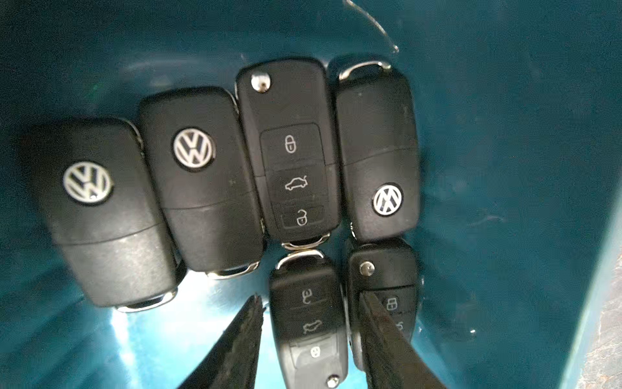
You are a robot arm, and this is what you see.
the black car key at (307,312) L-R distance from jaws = left by 0.1 cm
